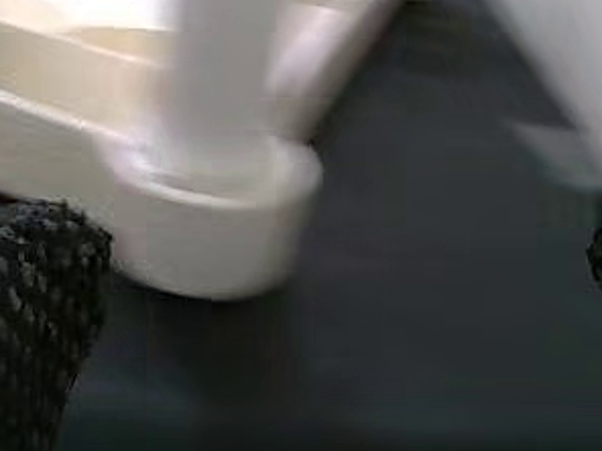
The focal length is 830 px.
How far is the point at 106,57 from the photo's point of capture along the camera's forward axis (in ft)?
0.720

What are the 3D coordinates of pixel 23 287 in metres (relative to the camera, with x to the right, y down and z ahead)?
(-0.027, 0.006, 0.078)

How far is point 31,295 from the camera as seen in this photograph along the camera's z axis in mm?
80

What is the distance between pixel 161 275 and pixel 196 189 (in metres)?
0.023

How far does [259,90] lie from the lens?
0.188 meters

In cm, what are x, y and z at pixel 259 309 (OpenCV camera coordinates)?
(-1.0, 2.0, 19.8)

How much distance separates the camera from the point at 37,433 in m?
0.078

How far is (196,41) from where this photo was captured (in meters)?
0.180

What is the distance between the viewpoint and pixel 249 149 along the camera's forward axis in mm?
192

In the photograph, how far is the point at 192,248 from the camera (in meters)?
0.190

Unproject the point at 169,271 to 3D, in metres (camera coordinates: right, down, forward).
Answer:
(-0.032, 0.011, 0.196)

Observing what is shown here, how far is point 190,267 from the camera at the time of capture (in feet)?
0.634

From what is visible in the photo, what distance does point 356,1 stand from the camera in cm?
36.5
